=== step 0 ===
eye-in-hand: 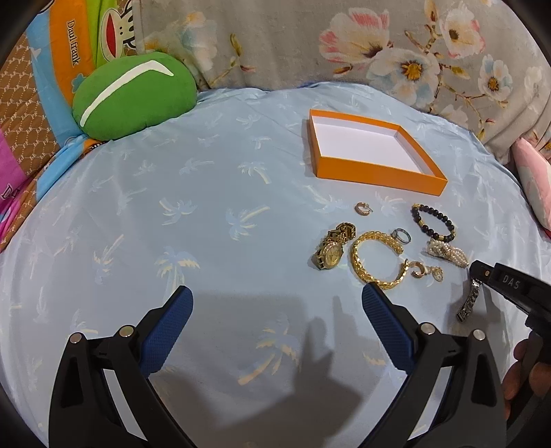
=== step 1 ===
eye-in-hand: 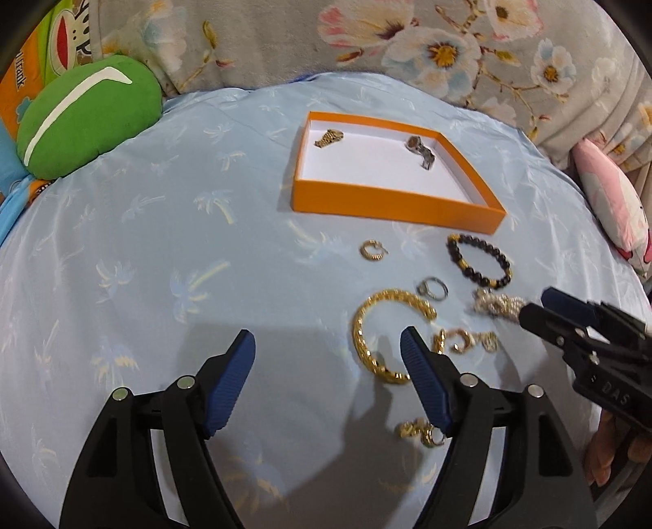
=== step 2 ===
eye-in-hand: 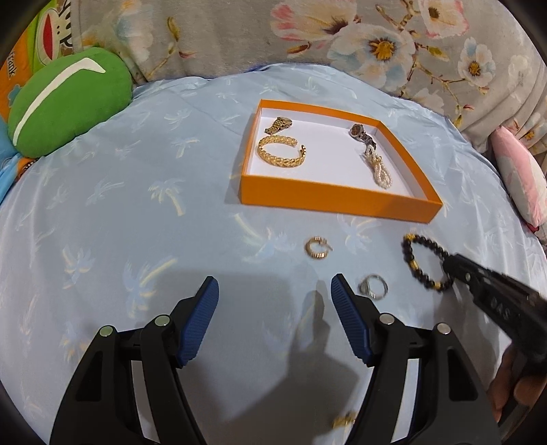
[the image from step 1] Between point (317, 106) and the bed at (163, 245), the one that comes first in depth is the bed at (163, 245).
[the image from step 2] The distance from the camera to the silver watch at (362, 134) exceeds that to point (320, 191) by 118 millimetres.
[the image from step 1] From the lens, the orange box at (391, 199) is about 196 millimetres away.
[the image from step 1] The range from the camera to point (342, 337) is 140 millimetres.
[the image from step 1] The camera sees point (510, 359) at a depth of 134 millimetres.
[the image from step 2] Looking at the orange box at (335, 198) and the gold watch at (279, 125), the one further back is the gold watch.
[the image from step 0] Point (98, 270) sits 150 millimetres from the camera.
